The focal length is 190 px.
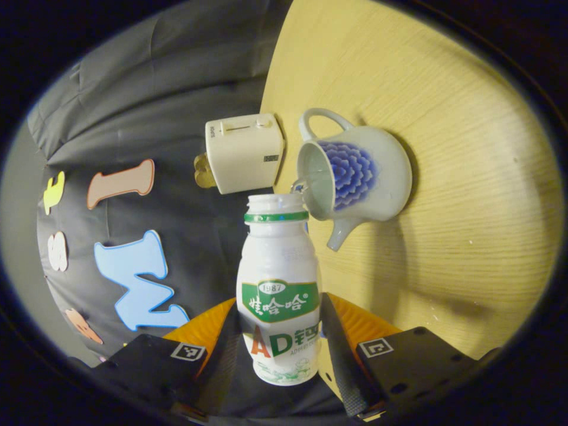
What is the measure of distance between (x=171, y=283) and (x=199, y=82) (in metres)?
0.723

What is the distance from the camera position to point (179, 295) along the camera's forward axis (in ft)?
1.483

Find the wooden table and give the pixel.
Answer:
(458, 177)

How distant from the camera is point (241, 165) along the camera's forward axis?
38.3cm

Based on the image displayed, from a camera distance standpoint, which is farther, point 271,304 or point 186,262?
point 186,262

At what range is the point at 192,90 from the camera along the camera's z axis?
1.485 feet

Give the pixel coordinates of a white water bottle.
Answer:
(280,278)

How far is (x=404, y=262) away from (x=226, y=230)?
0.468 metres

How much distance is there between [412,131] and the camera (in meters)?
0.107

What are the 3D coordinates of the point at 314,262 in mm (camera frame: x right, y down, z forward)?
(19, 36, 114)

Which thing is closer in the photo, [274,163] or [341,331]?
[341,331]

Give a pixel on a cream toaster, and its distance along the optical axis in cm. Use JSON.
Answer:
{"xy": [243, 152], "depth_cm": 34.6}

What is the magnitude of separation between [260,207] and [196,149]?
569 millimetres

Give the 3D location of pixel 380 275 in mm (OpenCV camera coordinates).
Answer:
(109, 79, 182)

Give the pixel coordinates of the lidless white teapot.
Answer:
[364,177]

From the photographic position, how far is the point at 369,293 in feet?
0.656

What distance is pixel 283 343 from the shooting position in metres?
0.096

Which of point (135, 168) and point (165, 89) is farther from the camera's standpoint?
point (135, 168)

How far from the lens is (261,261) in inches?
4.06

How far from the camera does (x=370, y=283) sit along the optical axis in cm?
19.8

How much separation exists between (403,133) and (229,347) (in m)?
0.208
